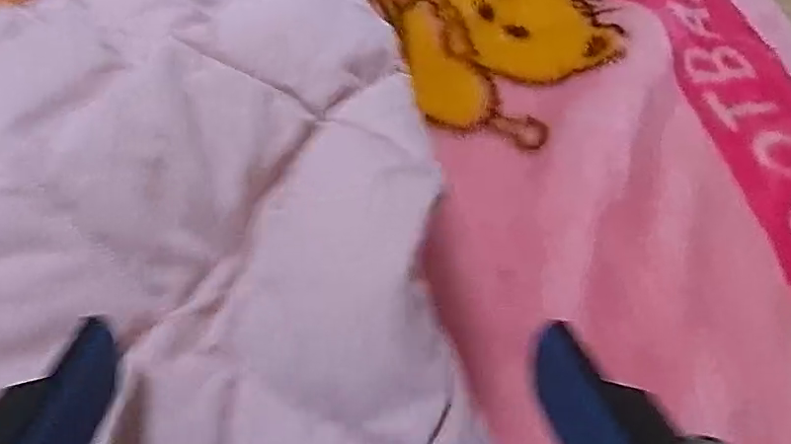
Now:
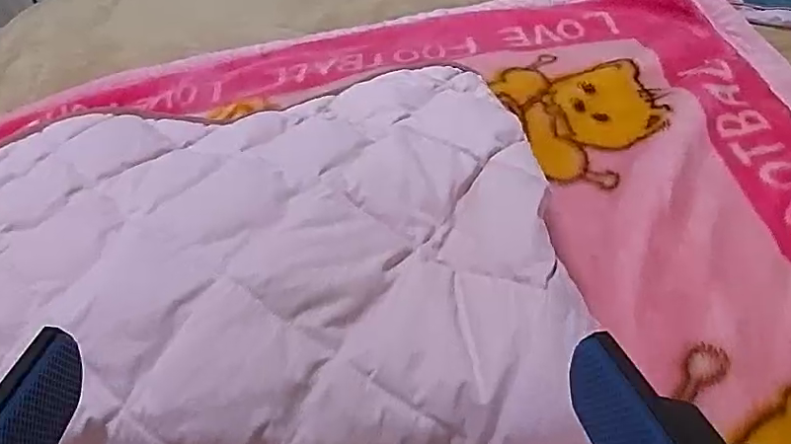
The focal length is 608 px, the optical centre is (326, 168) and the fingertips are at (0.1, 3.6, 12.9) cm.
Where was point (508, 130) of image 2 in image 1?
[370, 52]
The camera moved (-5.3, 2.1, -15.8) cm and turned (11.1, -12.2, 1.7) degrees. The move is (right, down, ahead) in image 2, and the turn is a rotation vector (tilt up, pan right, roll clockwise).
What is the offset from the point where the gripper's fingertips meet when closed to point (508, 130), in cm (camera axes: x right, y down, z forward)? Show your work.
Same point in image 1: (370, 52)
Lens distortion: small
Without the rotation = (370, 52) rotated by (-11.1, 12.2, -1.7) degrees = (501, 166)
Disparity in y = 166 - 130 = 36 px
Pixels from centre = 166 - 168 = -2 px
Depth = (focal length × move down - pixels from centre × move ahead) / disparity = (608 × 2.1 - (-2) × (-15.8)) / 36 = (1276.8 - 31.6) / 36 = 1245.2 / 36 = 34.6 cm
Right of the camera ≈ 10.7 cm
Down from the camera ≈ -2.3 cm
Offset = (right, down, depth) - fingertips = (10.7, -2.3, 34.6) - (0.1, 3.6, 12.9) = (10.6, -5.9, 21.7) cm
Between the fingers? no
